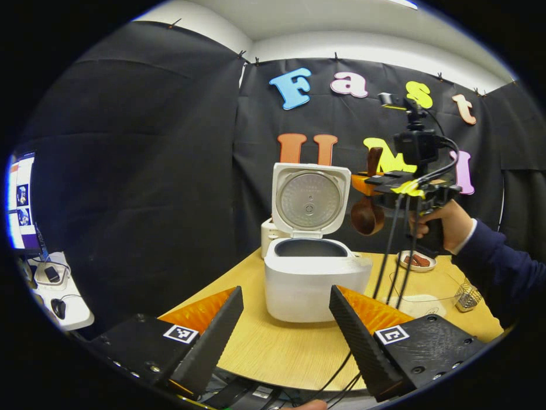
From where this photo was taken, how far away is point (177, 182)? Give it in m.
Estimated at 0.747 m.

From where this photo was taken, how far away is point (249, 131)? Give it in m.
Estimated at 0.959 m.

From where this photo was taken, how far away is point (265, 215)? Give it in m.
Estimated at 0.979 m.

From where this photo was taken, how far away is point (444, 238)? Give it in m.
Estimated at 0.203 m.

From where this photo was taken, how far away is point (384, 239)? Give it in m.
Estimated at 0.831 m.

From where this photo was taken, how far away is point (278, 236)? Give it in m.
Estimated at 0.654 m.

